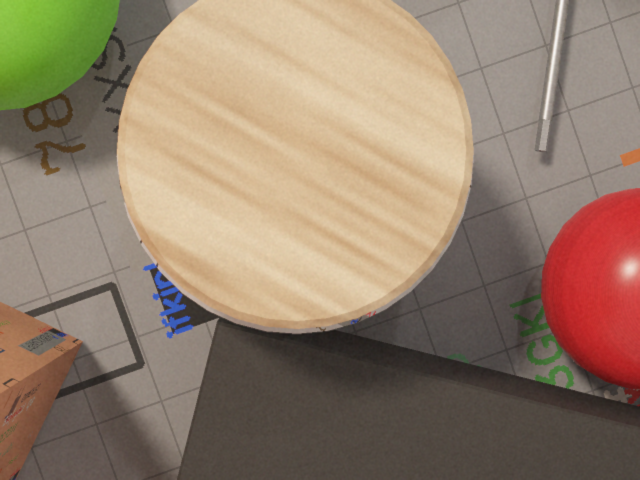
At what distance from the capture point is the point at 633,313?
263mm

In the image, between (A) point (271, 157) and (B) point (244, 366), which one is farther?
(B) point (244, 366)

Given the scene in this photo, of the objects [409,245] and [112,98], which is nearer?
[409,245]

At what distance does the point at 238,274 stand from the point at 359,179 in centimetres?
3.3

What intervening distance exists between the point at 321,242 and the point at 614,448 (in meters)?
0.115

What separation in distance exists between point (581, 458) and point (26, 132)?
0.646 ft

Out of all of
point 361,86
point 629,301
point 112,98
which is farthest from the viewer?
point 112,98

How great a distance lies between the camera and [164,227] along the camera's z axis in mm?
209

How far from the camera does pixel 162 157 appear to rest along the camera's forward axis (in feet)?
0.684

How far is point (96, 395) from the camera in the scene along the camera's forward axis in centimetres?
31.4

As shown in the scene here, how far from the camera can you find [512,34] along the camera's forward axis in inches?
12.35

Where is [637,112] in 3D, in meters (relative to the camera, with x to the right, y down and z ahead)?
(0.104, -0.042, 0.315)

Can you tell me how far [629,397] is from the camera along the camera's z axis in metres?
0.319

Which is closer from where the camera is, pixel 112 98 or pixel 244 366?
pixel 244 366

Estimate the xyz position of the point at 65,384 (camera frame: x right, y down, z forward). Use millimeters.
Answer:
(-83, 47, 314)

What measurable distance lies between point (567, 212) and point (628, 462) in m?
0.086

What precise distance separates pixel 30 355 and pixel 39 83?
0.075m

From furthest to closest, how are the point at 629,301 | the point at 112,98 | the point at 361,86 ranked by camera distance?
1. the point at 112,98
2. the point at 629,301
3. the point at 361,86

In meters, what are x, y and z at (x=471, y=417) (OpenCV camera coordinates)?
(0.042, 0.049, 0.266)

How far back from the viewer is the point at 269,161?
209 millimetres

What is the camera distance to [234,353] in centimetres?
26.4

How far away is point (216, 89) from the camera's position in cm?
20.8
